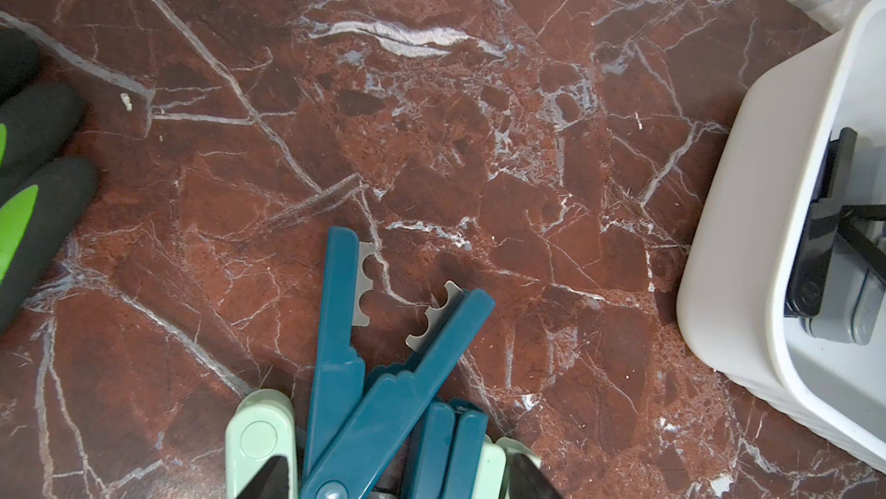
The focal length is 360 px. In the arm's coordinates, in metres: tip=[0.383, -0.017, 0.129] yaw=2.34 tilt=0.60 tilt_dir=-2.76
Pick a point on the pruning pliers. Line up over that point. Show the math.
Pruning pliers: at (387, 414)
Going straight down, the gripper lands at: (353, 391)
Offset right in the image ~ 0.017 m
Offset up in the image ~ -0.011 m
Image right, in the arm's axes = (cos(yaw), sin(yaw)) = (cos(2.34), sin(2.34)) = (-0.696, 0.718)
Image up, in the arm's axes = (-sin(yaw), cos(yaw)) = (-0.718, -0.696)
Move = offset right * image right + offset up * image up = 0.017 * (-0.696, 0.718) + (-0.011) * (-0.718, -0.696) = (-0.004, 0.020) m
Target = tip + move = (0.383, -0.017) + (-0.004, 0.020) = (0.379, 0.003) m
Length of the move = sqrt((-0.004)**2 + 0.020**2) = 0.02040 m
Already lined up (within 0.02 m)? 0.02040 >= 0.02, so no
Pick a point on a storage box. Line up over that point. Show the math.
Storage box: at (733, 240)
Going straight down, the gripper lands at: (353, 391)
Offset right in the image ~ 0.231 m
Offset up in the image ~ 0.077 m
Image right, in the arm's axes = (cos(yaw), sin(yaw)) = (cos(2.34), sin(2.34)) = (-0.696, 0.718)
Image up, in the arm's axes = (-sin(yaw), cos(yaw)) = (-0.718, -0.696)
Move = offset right * image right + offset up * image up = 0.231 * (-0.696, 0.718) + 0.077 * (-0.718, -0.696) = (-0.216, 0.112) m
Target = tip + move = (0.383, -0.017) + (-0.216, 0.112) = (0.167, 0.095) m
Length of the move = sqrt((-0.216)**2 + 0.112**2) = 0.243 m
Already lined up (within 0.02 m)? 0.243 >= 0.02, so no
